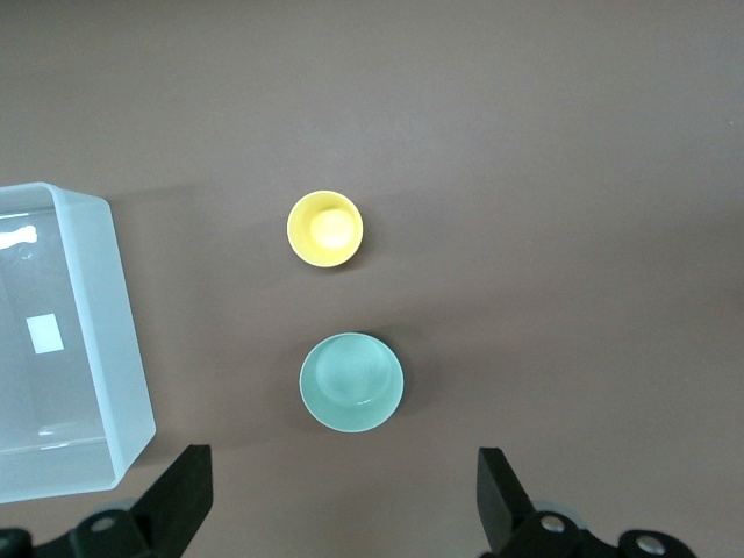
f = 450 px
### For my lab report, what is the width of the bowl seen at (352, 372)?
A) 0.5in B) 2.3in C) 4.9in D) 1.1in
C

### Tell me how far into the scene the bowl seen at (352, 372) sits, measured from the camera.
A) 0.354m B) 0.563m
B

